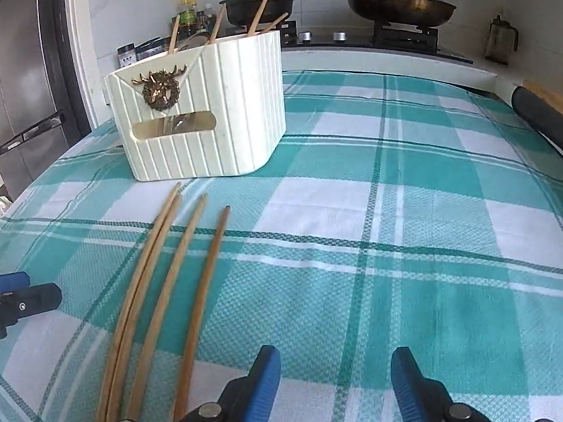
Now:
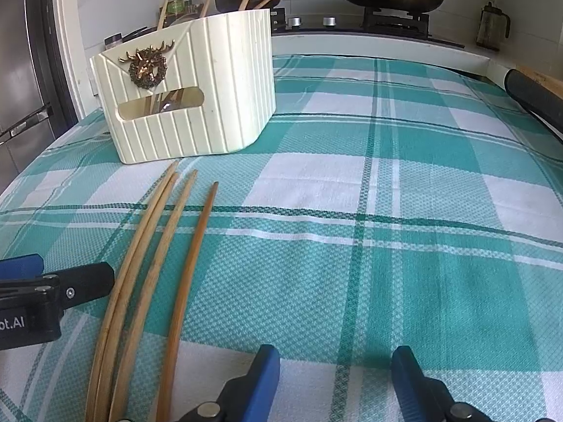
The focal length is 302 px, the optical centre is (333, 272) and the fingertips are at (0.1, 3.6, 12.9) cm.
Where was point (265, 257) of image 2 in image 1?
[273, 283]
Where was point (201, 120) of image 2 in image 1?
[213, 143]
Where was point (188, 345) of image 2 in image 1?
[202, 364]
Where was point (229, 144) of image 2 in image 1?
[240, 167]
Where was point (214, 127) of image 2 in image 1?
[226, 150]
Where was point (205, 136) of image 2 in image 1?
[217, 159]
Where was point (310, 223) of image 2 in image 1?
[316, 250]
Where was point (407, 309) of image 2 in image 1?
[404, 335]
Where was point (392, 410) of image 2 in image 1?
out of view
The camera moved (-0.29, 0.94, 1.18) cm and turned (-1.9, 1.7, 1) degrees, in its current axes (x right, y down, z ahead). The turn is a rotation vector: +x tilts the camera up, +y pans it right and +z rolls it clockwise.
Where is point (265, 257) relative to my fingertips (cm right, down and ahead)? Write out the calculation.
Match in image 1: (273, 283)
Lens distortion: small
Corrected for the turn = (273, 283) rotated by (1.9, -1.7, -1) degrees = (264, 274)
Parallax in y = 274 - 257 = 17 px
Pixels from centre = 274 - 272 = 2 px
Depth = (focal length × move down - pixels from centre × move ahead) / parallax = (302 × 0.94 - 2 × 1.18) / 17 = (283.88 - 2.36) / 17 = 281.52 / 17 = 16.6 cm
Right of the camera = (x - centre x) × depth / focal length = (265 - 333) × 16.6 / 302 = -3.7 cm
Down from the camera = (y - centre y) × depth / focal length = (257 - 272) × 16.6 / 302 = -0.8 cm
Offset = (right, down, depth) - fingertips = (-3.7, -0.8, 16.6) - (0.1, 3.6, 12.9) = (-3.8, -4.4, 3.7) cm
Would the fingertips close on that exact spot? no
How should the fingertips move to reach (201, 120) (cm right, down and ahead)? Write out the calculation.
Match in image 1: (213, 143)
Lens distortion: too large to triangulate
Depth by eye ≈ 21.0 cm
Right of the camera ≈ -11.0 cm
Down from the camera ≈ -12.6 cm
Offset = (right, down, depth) - fingertips = (-11.0, -12.6, 21.0) - (0.1, 3.6, 12.9) = (-11.1, -16.2, 8.1) cm
Would the fingertips close on that exact spot? no
